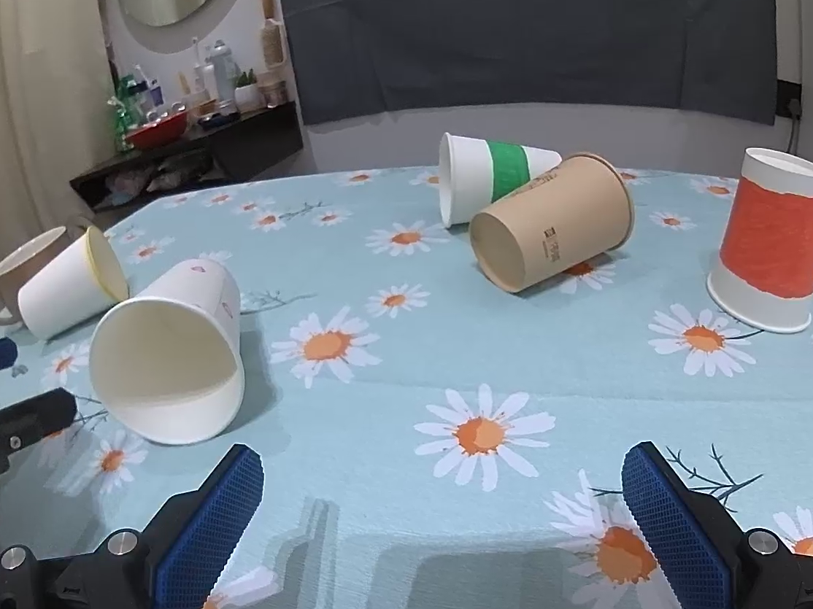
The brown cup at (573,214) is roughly 5 centimeters across.
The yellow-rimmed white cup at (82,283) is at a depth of 27 centimeters.
